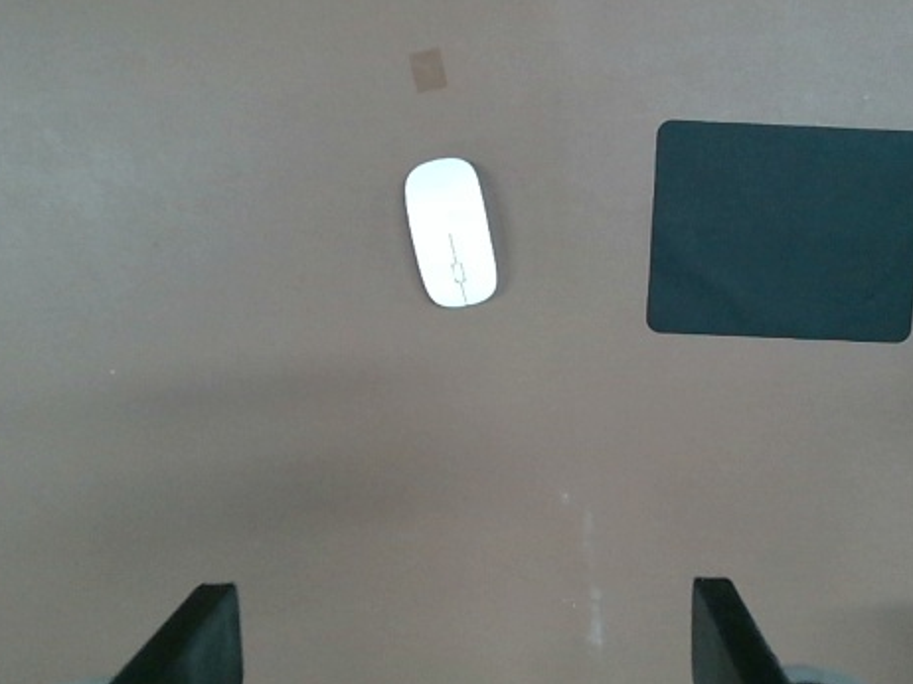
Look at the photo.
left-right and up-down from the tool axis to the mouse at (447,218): Left: 4.3 cm / up: 9.1 cm.
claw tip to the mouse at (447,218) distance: 43.4 cm.
